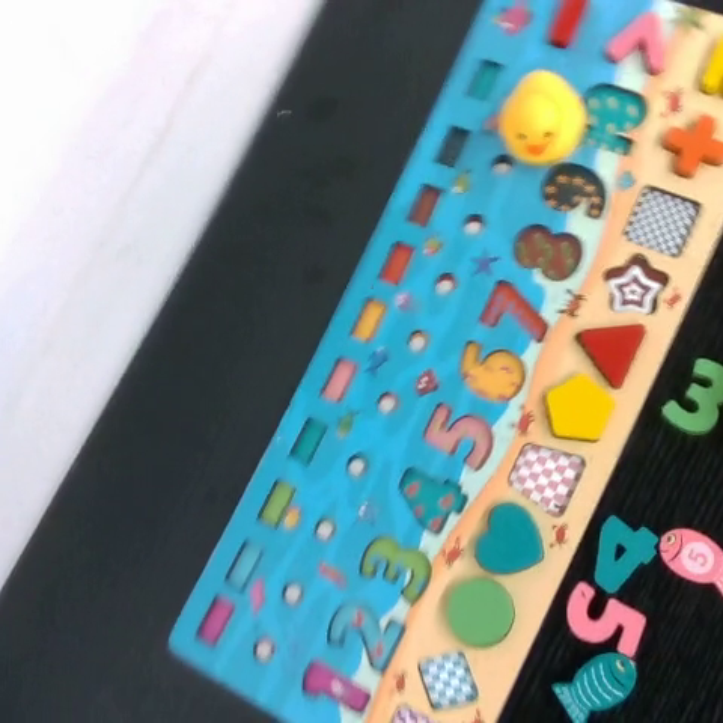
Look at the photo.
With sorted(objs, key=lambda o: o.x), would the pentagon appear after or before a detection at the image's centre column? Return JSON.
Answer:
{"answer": "after"}
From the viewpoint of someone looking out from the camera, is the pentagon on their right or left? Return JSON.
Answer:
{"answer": "right"}
